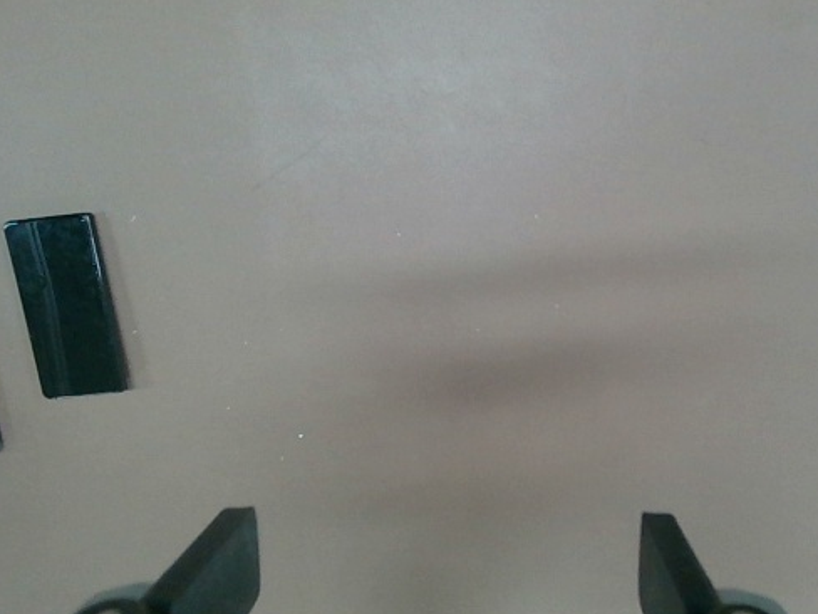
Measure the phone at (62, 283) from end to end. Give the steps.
Actual span ~ 15.7 cm
Endpoints: (47, 217), (87, 392)
Span in the image = sqrt((87 - 47)**2 + (392 - 217)**2) = 180 px
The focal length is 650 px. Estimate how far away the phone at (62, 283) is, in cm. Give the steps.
Distance = focal length * actual span / span in the image = 650 * 15.7 / 180 = 56.7 cm
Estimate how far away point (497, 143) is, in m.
0.545
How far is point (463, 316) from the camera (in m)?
0.572
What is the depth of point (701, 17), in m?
0.529
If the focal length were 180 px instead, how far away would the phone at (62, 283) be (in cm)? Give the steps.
Distance = focal length * actual span / span in the image = 180 * 15.7 / 180 = 15.7 cm
